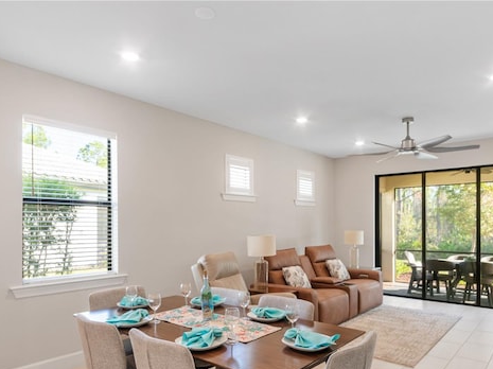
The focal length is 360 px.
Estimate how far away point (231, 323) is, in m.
2.295
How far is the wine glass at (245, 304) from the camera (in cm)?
246.9
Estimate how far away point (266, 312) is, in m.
2.432
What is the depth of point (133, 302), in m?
2.699
